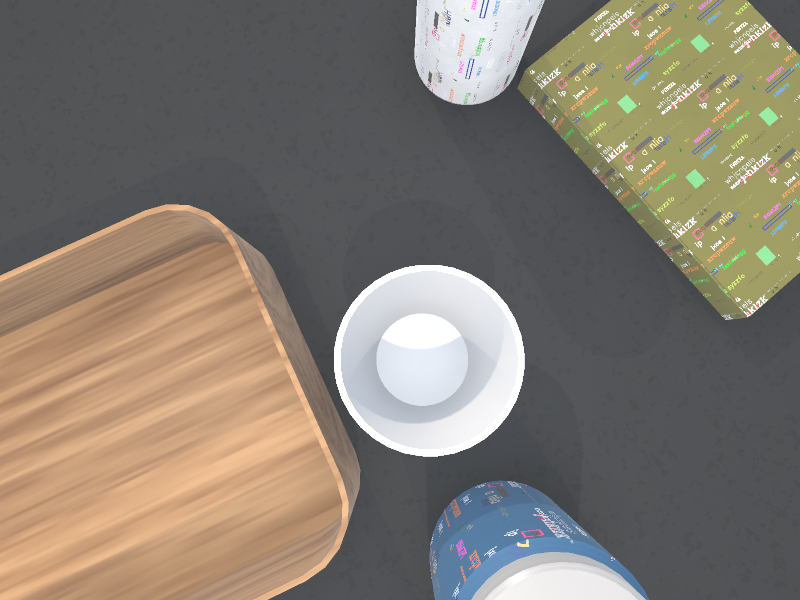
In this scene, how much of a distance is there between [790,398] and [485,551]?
23.3 cm

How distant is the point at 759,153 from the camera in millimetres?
334

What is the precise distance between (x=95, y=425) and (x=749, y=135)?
0.424m

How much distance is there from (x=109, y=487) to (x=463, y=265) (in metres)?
0.248

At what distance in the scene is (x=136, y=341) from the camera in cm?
34.2

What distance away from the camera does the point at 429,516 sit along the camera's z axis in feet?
1.096

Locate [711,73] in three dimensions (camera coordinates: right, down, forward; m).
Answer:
(0.186, -0.136, 0.339)

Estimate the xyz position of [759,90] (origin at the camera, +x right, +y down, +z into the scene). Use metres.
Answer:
(0.214, -0.125, 0.338)

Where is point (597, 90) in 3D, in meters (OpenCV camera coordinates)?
(0.118, -0.125, 0.338)

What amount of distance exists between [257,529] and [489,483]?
13.8cm

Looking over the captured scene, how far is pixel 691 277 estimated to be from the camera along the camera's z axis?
13.59 inches

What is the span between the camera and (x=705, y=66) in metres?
0.340

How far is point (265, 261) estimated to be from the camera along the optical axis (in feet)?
1.108

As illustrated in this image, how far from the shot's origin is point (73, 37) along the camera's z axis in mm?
366

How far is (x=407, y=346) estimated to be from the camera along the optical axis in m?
0.341

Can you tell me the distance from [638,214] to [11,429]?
0.398 meters

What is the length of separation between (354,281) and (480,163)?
10.9 centimetres

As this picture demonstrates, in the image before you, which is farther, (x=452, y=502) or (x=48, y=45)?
(x=48, y=45)

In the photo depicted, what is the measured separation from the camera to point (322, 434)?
263 mm
